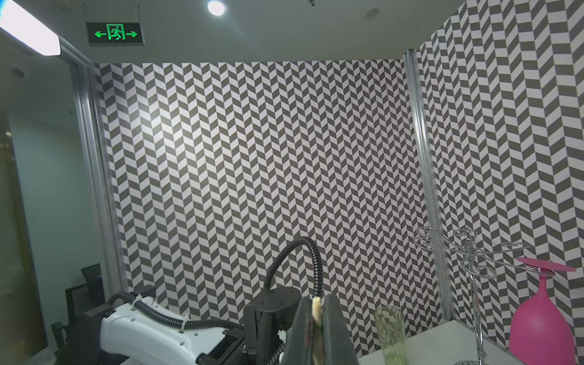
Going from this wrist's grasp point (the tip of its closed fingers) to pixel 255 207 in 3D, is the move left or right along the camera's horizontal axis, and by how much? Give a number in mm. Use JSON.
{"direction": "left", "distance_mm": 155}

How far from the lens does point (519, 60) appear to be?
1.463ft

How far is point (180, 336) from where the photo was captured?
27.7cm

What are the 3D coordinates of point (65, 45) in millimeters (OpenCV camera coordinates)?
(-548, -307, 467)

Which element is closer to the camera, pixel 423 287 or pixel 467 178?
pixel 467 178

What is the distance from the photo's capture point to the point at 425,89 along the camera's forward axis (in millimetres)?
705

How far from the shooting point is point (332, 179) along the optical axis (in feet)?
2.272

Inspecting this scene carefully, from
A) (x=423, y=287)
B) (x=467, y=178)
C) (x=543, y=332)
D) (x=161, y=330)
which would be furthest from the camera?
(x=423, y=287)

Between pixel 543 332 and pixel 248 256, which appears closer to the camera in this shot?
pixel 543 332

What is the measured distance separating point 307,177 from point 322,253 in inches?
9.46

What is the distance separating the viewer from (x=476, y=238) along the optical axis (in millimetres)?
517

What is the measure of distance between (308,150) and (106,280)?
640mm

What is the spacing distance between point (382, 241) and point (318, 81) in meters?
0.568

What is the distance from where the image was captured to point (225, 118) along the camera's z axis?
623 mm

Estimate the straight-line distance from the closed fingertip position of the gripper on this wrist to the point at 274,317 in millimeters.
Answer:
157

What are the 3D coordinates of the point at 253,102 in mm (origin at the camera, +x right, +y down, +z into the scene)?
(-163, -257, 642)

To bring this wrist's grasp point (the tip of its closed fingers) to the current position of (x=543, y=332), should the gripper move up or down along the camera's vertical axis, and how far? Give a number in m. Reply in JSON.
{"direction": "down", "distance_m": 0.174}

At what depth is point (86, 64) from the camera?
0.531 m

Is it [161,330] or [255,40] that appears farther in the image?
[255,40]

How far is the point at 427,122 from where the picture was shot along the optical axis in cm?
72.1

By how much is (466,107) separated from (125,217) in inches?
39.16

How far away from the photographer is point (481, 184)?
57.4 cm

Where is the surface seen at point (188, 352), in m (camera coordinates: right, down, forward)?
(-0.149, 0.193, 0.259)

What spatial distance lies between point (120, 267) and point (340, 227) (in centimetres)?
63.9

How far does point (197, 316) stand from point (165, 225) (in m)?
0.264

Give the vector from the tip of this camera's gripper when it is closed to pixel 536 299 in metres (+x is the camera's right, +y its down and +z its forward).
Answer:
(0.411, 0.132, 0.267)

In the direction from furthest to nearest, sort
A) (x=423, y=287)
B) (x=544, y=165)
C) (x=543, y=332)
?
(x=423, y=287) > (x=544, y=165) > (x=543, y=332)
